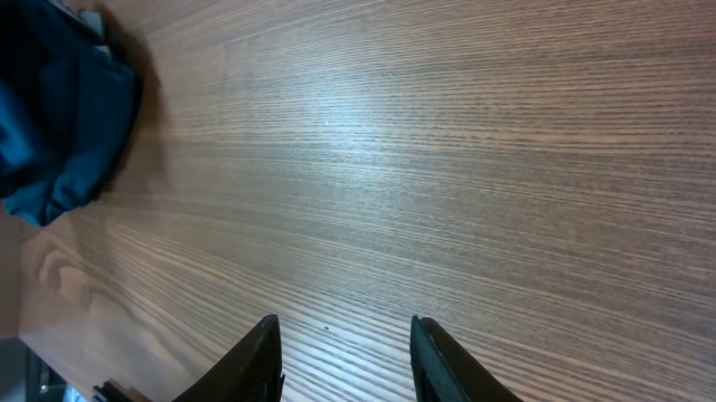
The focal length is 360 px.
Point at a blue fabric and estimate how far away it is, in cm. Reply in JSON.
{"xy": [71, 89], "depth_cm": 41.6}
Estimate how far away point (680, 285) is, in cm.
18.1
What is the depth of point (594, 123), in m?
0.20
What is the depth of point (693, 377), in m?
0.18
